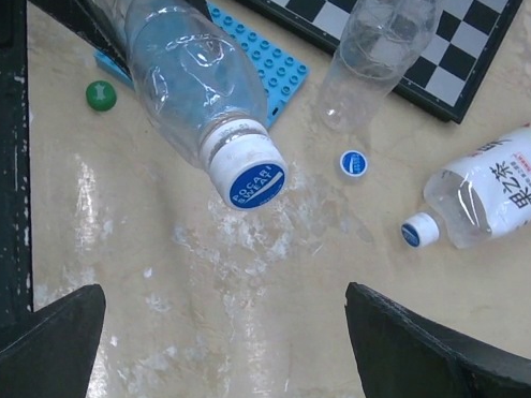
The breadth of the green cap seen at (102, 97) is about 3.0cm.
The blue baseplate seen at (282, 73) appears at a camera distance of 43.7cm.
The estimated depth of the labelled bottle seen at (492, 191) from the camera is 37.7cm.
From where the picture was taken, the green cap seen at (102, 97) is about 42.4cm away.
